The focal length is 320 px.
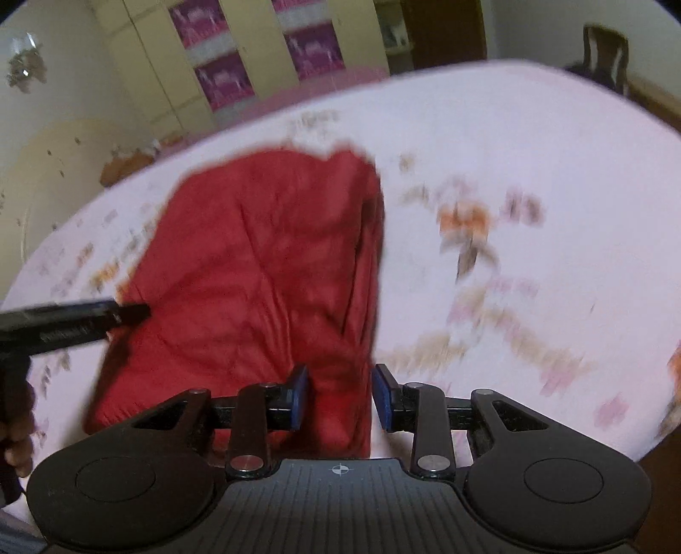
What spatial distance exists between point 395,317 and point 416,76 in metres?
0.731

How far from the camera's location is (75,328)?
0.143m

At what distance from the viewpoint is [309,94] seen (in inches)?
63.33

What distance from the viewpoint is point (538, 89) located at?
49.4 cm

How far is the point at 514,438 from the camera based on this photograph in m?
0.061

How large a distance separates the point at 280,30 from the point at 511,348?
2.633m

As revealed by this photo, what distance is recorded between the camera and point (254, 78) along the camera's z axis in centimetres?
202.1

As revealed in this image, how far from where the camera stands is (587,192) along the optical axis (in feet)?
0.907

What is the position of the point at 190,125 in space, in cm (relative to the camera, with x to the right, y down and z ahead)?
(-128.5, -143.6, 218.8)

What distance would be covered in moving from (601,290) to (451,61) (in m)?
3.292

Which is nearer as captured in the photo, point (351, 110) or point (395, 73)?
point (351, 110)

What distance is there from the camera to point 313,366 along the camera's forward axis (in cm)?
15.3

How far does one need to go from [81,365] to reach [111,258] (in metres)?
0.227

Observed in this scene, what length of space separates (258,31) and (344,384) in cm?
265.4

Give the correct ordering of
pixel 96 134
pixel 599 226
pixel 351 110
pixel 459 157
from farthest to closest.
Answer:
pixel 96 134 → pixel 351 110 → pixel 459 157 → pixel 599 226

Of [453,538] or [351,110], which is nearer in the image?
[453,538]

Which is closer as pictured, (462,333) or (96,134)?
(462,333)

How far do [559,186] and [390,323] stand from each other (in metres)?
0.273

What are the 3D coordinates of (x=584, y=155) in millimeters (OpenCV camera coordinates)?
(348, -200, 321)

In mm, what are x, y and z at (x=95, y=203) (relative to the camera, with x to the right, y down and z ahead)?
(-737, -274, 710)

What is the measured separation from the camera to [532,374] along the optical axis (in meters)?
0.182

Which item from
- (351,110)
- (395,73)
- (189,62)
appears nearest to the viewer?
(351,110)

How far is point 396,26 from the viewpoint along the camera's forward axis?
209.4 centimetres
